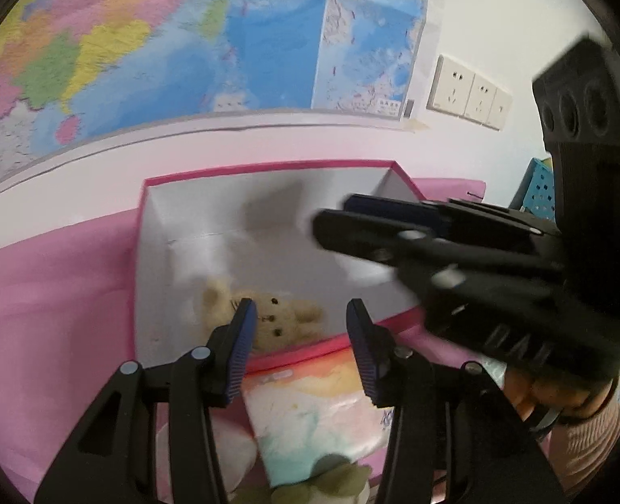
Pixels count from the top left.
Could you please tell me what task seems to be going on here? Soft toys and other items seem to be being moved into or out of an open box with grippers.
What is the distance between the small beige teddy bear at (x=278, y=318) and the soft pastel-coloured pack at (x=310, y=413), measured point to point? Roughly 8.8 cm in a straight line.
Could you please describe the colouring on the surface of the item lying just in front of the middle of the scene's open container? It has a blended, watercolour-like pattern of soft orange, cream and teal.
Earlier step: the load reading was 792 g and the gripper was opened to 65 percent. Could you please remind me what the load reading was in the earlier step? 792 g
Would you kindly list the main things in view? Teddy bear, pink-rimmed white box, pastel pack, wall map, sockets, black grippers, part of a hand
